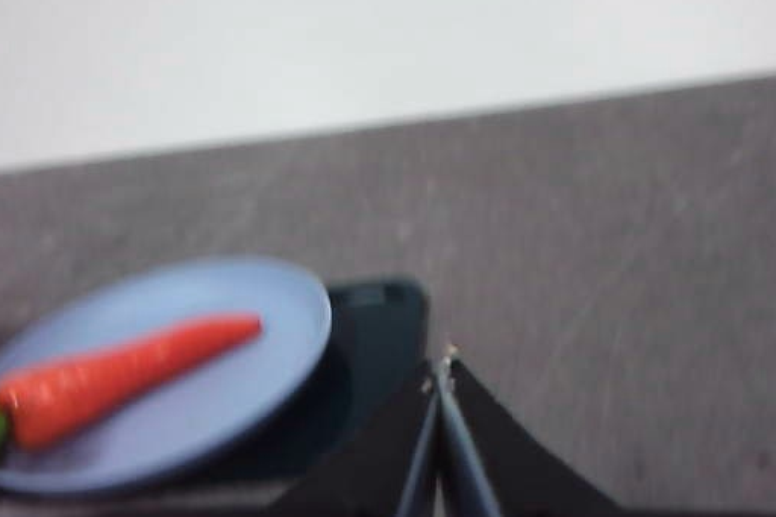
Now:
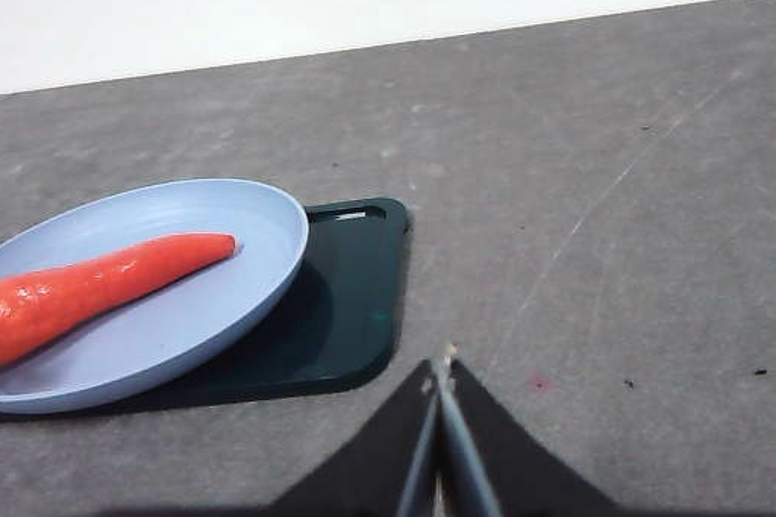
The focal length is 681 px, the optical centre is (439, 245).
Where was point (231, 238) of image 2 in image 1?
[257, 320]
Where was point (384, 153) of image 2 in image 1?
[401, 231]
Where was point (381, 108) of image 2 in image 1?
[397, 185]
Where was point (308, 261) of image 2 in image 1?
[333, 343]
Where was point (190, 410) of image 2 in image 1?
[219, 492]
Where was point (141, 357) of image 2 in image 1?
[173, 438]
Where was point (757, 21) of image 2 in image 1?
[755, 102]
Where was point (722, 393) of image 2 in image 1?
[728, 482]
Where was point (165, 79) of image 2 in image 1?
[191, 153]
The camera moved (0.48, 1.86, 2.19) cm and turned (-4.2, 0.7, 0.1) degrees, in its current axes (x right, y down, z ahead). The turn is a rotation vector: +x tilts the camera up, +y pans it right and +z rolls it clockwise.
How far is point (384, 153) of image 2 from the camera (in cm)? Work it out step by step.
Same point in image 1: (401, 231)
Lens distortion: small
With the camera's turn undone = (401, 231) rotated by (4.2, -0.7, -0.1) degrees = (392, 181)
Parallax in y = 181 - 153 = 28 px
Pixels from centre = 181 - 245 = -64 px
Depth = (focal length * move down - pixels from centre * move ahead) / parallax = (681 * 1.86 - (-64) * 2.19) / 28 = (1266.66 - (-140.16)) / 28 = 1406.82 / 28 = 50.2 cm
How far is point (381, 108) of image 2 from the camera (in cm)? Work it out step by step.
Same point in image 1: (397, 185)
Lens distortion: small
With the camera's turn undone = (397, 185) rotated by (4.2, -0.7, -0.1) degrees = (388, 134)
Parallax in y = 134 - 108 = 26 px
Pixels from centre = 134 - 245 = -111 px
Depth = (focal length * move down - pixels from centre * move ahead) / parallax = (681 * 1.86 - (-111) * 2.19) / 26 = (1266.66 - (-243.09)) / 26 = 1509.75 / 26 = 58.1 cm
